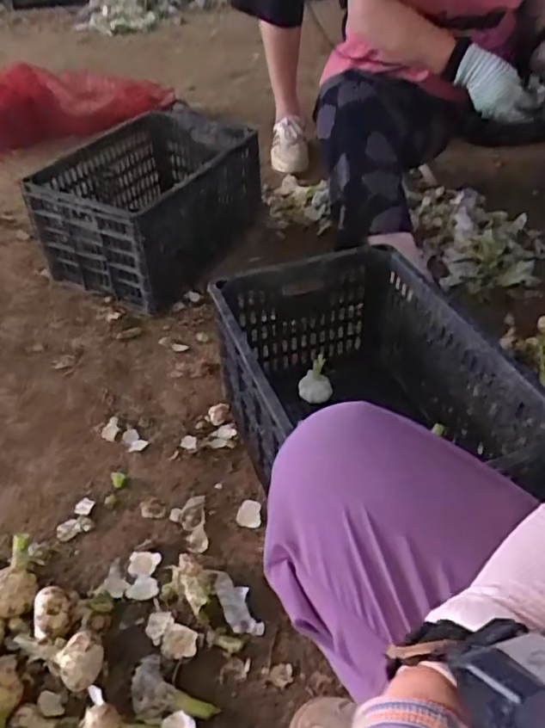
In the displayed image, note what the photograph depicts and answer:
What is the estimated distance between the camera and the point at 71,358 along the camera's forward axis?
1026 mm

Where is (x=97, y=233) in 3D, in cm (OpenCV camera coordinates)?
(-32.1, -23.9, 104.3)

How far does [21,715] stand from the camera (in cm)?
57.5

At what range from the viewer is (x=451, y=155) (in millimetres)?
1434

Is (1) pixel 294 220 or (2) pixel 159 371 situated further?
(1) pixel 294 220

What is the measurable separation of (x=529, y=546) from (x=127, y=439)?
70.2 centimetres

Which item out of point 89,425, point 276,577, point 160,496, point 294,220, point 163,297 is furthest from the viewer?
point 294,220

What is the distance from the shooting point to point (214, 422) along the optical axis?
36.32 inches

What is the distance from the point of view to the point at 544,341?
93.0 centimetres

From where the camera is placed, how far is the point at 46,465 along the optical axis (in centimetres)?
86.2

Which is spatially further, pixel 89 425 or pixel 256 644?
pixel 89 425

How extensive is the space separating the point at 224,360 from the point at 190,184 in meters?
0.437

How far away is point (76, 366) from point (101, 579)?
1.365 ft

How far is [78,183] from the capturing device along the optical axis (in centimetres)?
121.8

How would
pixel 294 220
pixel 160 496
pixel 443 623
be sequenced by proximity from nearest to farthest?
pixel 443 623, pixel 160 496, pixel 294 220

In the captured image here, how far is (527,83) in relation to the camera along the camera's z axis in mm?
1079

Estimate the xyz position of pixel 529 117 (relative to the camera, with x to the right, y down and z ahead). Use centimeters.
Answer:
(51.2, -49.0, 113.0)

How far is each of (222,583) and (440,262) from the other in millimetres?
850

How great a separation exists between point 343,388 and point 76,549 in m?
0.504

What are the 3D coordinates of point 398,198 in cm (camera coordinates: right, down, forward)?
(22.2, -29.2, 100.4)

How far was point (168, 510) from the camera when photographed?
2.599 ft
